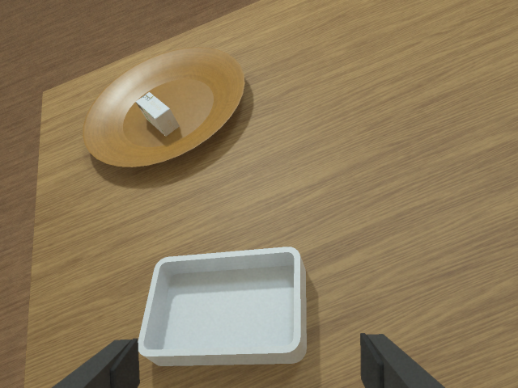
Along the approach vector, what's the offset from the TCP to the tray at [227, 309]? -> 26.7 centimeters.
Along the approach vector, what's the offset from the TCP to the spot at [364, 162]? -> 34.7 centimeters.
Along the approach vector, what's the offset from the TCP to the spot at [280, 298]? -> 26.0 centimeters.
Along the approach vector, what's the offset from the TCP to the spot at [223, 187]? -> 37.6 centimeters.
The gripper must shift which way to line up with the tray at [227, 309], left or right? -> Left.
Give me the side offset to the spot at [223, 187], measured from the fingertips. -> Left by 4.4 centimeters.
